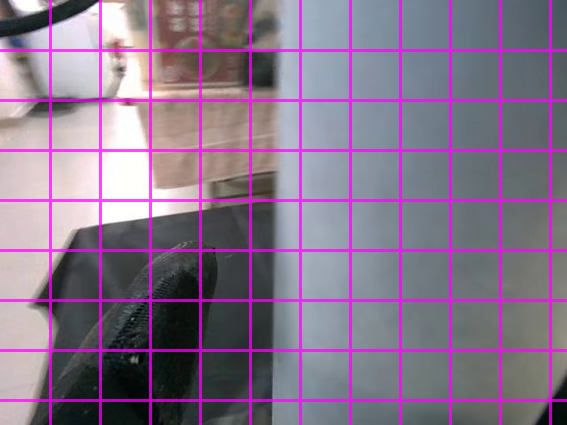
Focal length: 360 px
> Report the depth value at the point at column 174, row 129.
82.6 cm
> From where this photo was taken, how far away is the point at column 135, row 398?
6.2 cm
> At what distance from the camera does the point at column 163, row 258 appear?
8.3 cm
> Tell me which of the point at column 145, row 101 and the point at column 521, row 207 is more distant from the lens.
the point at column 145, row 101
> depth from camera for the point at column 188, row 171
88.2 cm
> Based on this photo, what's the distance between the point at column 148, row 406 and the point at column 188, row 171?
85.5 cm
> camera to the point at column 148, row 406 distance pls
6.3 cm
